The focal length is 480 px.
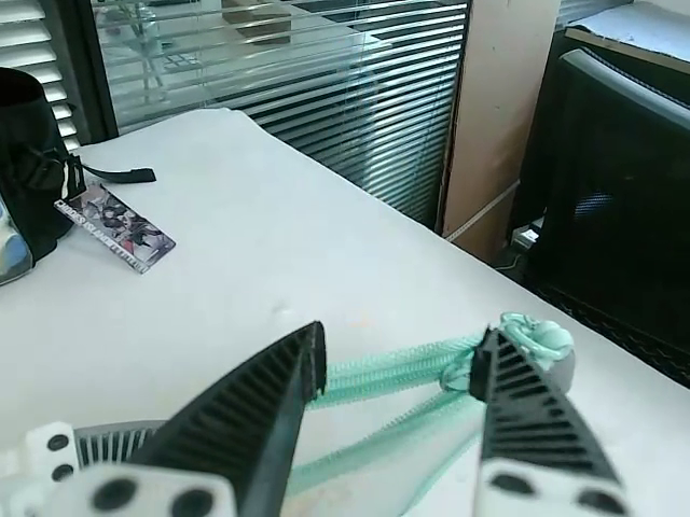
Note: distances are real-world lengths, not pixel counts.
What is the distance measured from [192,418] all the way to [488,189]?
3.958ft

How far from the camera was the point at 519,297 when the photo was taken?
471mm

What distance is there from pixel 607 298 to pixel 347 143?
1.786ft

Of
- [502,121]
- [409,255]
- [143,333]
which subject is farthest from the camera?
[502,121]

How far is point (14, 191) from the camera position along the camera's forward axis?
396mm

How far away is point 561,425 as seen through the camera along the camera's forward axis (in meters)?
0.093

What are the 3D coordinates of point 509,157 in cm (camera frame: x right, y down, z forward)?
(38.8, -25.6, 123.4)

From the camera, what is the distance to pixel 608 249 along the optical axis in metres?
0.540

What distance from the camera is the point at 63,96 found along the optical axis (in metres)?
0.559

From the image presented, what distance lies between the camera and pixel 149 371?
37.1 cm

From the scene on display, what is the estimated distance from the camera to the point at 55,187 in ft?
1.387

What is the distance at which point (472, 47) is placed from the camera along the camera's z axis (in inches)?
36.33

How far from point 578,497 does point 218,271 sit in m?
0.416

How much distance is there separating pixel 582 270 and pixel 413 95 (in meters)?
0.537

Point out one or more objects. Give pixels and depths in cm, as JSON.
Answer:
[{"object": "black bag", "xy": [24, 162], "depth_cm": 39.7}, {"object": "printed tag", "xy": [116, 228], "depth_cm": 45.6}]

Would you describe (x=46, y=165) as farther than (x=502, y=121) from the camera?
No

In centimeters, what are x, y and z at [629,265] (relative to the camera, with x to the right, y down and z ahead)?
(29.4, 0.7, 52.6)

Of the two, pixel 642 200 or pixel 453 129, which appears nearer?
pixel 642 200
